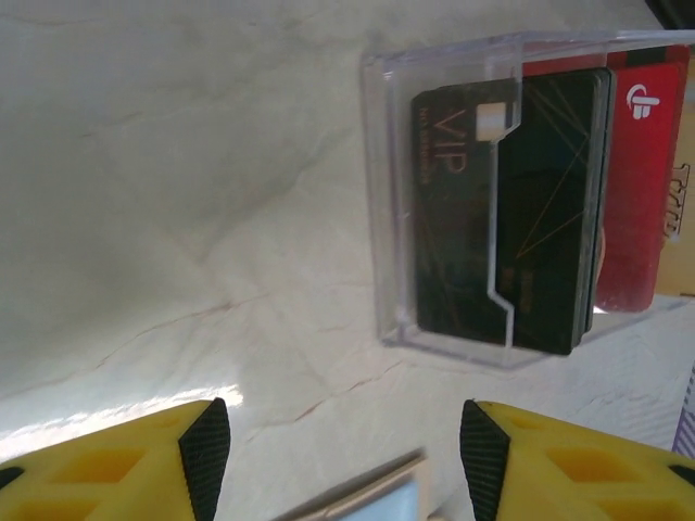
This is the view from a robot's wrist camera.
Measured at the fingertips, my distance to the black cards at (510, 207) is 8.5 centimetres.
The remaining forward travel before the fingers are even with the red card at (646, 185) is 7.2 centimetres.
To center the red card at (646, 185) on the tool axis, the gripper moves 10.3 centimetres to the right and 3.3 centimetres up.
